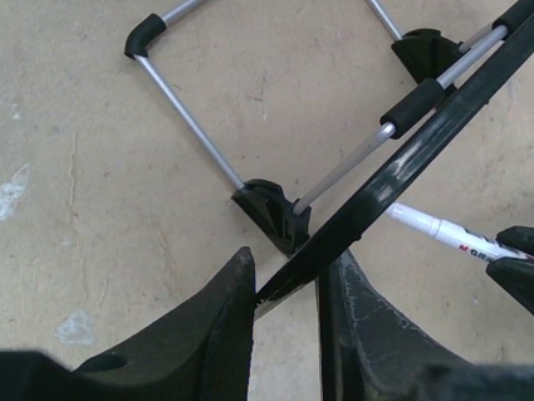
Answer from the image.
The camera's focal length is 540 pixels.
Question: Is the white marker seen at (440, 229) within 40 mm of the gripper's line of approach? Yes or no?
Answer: No.

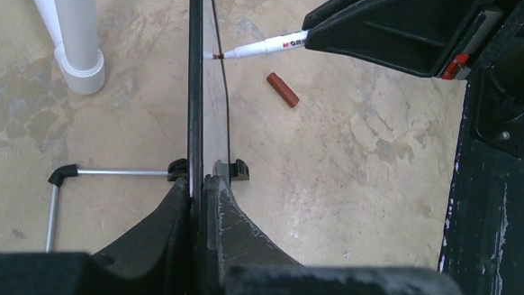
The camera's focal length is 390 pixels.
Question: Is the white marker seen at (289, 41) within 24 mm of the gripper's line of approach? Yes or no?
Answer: No.

